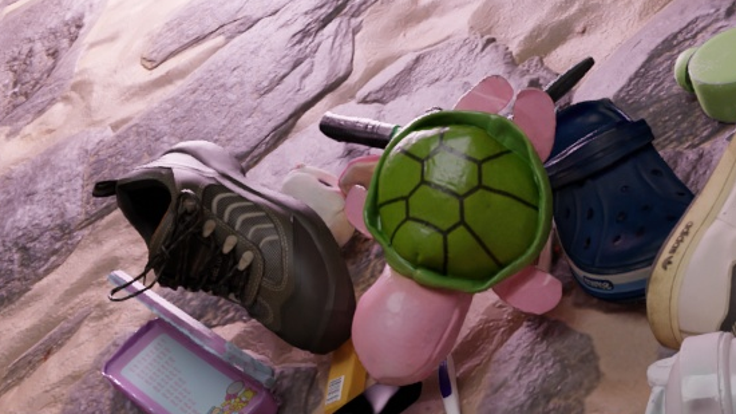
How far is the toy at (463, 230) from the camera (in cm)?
89.0
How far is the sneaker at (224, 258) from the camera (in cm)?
95.2
